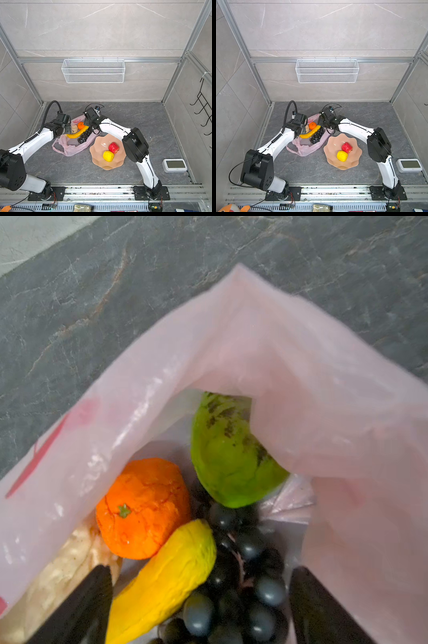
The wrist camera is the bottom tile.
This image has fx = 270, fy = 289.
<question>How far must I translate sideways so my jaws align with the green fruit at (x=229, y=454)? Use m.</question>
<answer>right: 0.016 m</answer>
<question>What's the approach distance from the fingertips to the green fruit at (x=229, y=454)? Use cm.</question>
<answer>roughly 5.2 cm</answer>
